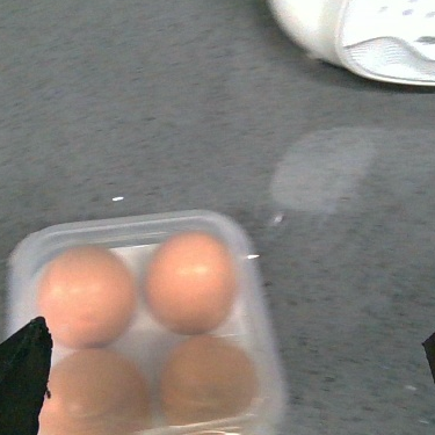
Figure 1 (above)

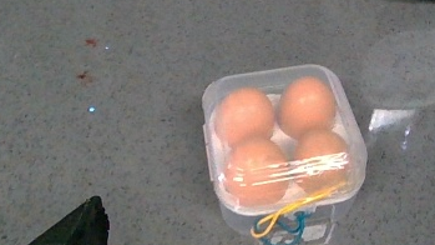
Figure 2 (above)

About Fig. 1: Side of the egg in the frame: left.
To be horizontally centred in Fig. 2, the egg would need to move left.
